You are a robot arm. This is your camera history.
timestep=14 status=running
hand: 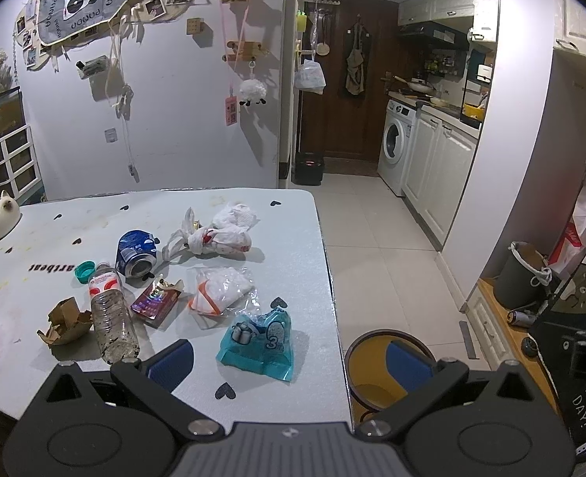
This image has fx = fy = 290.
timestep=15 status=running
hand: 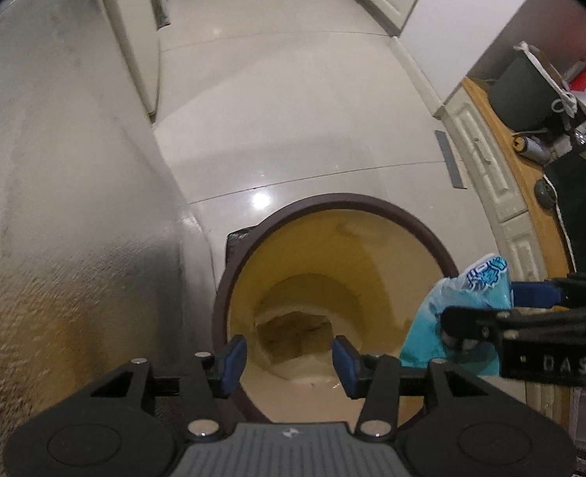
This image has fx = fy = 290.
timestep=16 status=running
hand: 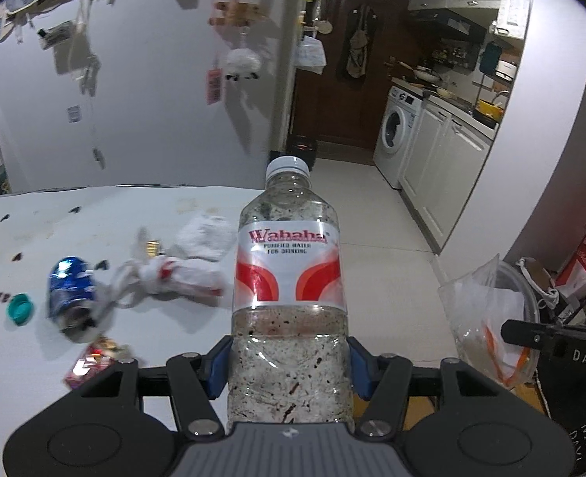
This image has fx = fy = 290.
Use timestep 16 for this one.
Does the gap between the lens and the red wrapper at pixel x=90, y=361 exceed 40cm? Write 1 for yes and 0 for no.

0

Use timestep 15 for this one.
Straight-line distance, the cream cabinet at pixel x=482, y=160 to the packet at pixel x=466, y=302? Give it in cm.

about 94.0cm

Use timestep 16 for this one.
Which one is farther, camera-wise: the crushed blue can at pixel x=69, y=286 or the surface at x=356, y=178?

the surface at x=356, y=178

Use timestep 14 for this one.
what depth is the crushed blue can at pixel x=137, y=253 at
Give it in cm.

about 46.4cm

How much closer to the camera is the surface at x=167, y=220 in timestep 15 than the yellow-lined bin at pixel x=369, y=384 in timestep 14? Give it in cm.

42.4cm

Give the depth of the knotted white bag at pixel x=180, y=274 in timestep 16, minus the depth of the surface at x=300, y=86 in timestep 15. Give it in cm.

-59.1cm

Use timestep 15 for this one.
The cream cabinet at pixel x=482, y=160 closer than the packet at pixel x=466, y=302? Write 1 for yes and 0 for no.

0

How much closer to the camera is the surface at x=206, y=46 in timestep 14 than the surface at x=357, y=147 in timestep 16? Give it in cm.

217.8cm

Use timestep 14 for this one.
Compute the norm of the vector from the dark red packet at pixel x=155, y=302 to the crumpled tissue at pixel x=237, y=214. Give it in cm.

about 28.0cm

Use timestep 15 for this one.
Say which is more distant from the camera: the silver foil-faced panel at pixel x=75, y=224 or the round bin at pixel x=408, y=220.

the round bin

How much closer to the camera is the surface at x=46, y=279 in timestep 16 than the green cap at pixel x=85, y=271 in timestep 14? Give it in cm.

12.9cm

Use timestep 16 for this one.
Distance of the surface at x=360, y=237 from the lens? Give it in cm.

about 178.2cm

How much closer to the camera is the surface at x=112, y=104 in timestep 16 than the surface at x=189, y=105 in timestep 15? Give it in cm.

17.6cm

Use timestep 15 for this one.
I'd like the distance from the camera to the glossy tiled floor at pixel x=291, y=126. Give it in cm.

about 89.2cm

